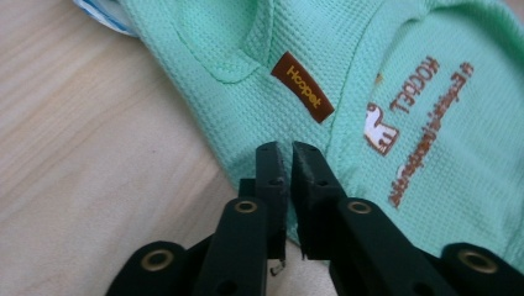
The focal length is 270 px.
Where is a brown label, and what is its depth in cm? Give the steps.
Location: (289, 72)
Edge pixels: (279, 62), (328, 114)
Size in pixels = sqrt((328 - 279)^2 + (114 - 62)^2) = 71 px
Physical size: about 2.7 cm
Depth = focal length * physical size / size in pixels = 270 * 2.7 / 71 = 10.3 cm
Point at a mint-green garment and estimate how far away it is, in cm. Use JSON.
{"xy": [413, 63], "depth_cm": 12.7}
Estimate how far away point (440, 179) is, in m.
0.106
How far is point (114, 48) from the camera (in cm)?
12.3
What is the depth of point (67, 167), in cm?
10.4
